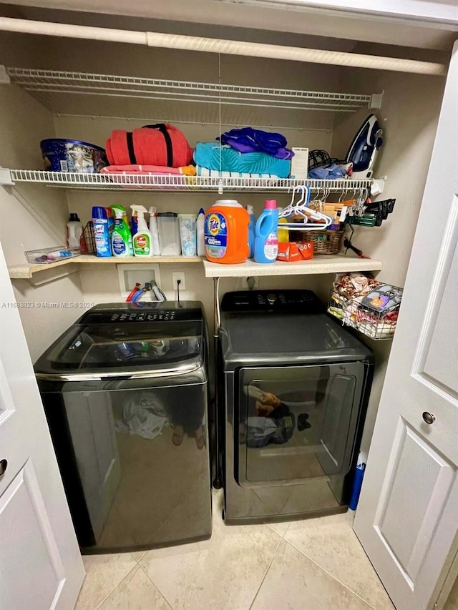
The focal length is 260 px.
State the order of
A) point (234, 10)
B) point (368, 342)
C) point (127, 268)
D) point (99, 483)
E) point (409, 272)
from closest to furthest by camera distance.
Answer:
point (234, 10)
point (409, 272)
point (99, 483)
point (368, 342)
point (127, 268)

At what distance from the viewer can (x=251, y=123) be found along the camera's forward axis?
1.53 meters

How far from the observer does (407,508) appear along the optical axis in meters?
1.00

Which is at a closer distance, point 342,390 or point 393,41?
point 393,41

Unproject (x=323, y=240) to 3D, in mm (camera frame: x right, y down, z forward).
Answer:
(510, -349, 1410)

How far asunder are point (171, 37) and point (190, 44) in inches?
2.2

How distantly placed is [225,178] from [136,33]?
519mm

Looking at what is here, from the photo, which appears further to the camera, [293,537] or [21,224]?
[293,537]

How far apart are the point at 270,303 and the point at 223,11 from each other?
48.2 inches

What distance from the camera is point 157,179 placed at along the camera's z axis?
1.14 m

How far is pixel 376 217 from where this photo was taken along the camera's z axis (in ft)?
3.81

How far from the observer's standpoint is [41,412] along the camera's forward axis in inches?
35.2

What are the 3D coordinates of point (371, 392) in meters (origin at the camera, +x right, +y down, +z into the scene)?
(0.72, 0.44, 1.31)

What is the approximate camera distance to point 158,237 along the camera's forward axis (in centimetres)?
148

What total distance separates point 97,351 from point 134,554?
3.40 feet

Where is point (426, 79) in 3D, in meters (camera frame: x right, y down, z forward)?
(0.74, -0.85, 0.98)

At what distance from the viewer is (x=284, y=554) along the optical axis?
1.29 m

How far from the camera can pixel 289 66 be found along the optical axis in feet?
4.77

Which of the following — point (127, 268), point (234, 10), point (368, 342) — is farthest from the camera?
point (127, 268)

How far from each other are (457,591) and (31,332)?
216 cm

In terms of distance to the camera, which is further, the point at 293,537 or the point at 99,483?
the point at 293,537

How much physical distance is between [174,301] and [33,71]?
1183mm

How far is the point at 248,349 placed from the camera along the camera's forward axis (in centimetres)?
116
